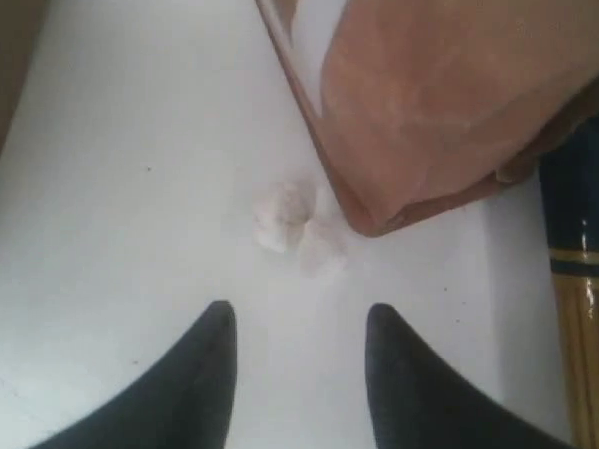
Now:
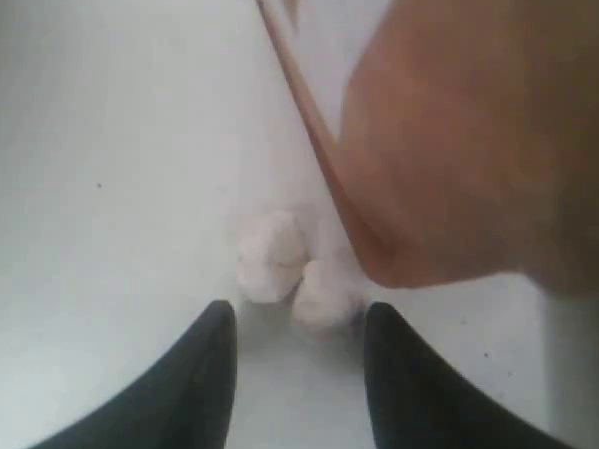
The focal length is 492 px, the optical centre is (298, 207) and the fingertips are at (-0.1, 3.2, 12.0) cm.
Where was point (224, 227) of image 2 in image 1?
[243, 197]
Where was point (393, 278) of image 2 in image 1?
[372, 229]
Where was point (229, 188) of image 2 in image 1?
[246, 167]
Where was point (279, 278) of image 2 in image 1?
[287, 234]
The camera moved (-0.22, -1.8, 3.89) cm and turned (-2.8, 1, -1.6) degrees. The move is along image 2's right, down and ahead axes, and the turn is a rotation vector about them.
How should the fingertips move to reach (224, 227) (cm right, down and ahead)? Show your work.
Match in image 1: (243, 197)
Lens distortion: small
Corrected for the turn = (243, 197) rotated by (2.8, -1, 1.6) degrees = (235, 171)
Parallax in y = 171 - 227 = -56 px
Pixels from centre = 171 - 207 = -36 px
Depth = (focal length × move down - pixels from centre × move ahead) / parallax = (492 × (-1.8) - (-36) × 3.89) / (-56) = (-885.6 - (-140.04)) / (-56) = -745.56 / (-56) = 13.3 cm
Right of the camera = (x - centre x) × depth / focal length = (224 - 298) × 13.3 / 492 = -2.0 cm
Down from the camera = (y - centre y) × depth / focal length = (227 - 207) × 13.3 / 492 = 0.5 cm
Offset = (right, down, depth) - fingertips = (-2.0, 0.5, 13.3) - (-0.1, 3.2, 12.0) = (-1.9, -2.7, 1.3) cm
Between the fingers? no
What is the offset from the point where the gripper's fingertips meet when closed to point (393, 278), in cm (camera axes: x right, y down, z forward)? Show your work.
Match in image 1: (372, 229)
Lens distortion: small
Corrected for the turn = (372, 229) rotated by (2.8, -1, 1.6) degrees = (363, 207)
Parallax in y = 207 - 278 = -71 px
Pixels from centre = 207 - 207 = 0 px
Depth = (focal length × move down - pixels from centre × move ahead) / parallax = (492 × (-1.8) - 0 × 3.89) / (-71) = (-885.6 - 0) / (-71) = -885.6 / (-71) = 12.5 cm
Right of the camera = (x - centre x) × depth / focal length = (393 - 298) × 12.5 / 492 = 2.4 cm
Down from the camera = (y - centre y) × depth / focal length = (278 - 207) × 12.5 / 492 = 1.8 cm
Offset = (right, down, depth) - fingertips = (2.4, 1.8, 12.5) - (-0.1, 3.2, 12.0) = (2.5, -1.4, 0.5) cm
Between the fingers? maybe
